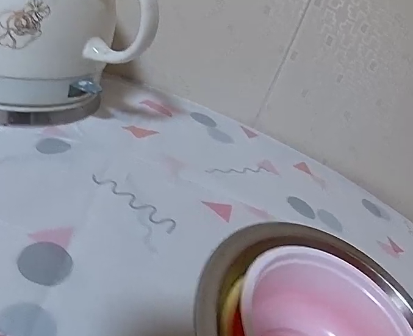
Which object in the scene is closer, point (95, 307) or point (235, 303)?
point (235, 303)

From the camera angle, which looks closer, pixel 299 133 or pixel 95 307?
pixel 95 307

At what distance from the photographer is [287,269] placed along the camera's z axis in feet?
0.590

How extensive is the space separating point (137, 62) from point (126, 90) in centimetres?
4.6

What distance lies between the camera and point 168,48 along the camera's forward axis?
429mm

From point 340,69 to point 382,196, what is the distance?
0.640ft

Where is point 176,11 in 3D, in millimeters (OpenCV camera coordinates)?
(-26, -184, 407)

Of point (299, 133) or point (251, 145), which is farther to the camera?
point (299, 133)

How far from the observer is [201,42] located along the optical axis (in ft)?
1.398

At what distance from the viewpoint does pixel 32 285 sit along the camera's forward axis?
165mm

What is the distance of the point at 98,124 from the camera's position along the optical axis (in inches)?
12.84

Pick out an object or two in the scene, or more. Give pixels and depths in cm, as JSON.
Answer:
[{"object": "white ceramic kettle", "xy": [35, 19], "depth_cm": 24.9}]

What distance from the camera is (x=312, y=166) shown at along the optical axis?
45.2 cm

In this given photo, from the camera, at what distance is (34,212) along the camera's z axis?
0.207 meters

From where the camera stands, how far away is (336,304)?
191mm

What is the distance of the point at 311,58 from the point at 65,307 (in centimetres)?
38.8

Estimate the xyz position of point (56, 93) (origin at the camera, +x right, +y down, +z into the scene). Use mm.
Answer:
(-120, -68, 293)

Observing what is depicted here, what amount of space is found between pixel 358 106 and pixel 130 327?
40.2cm
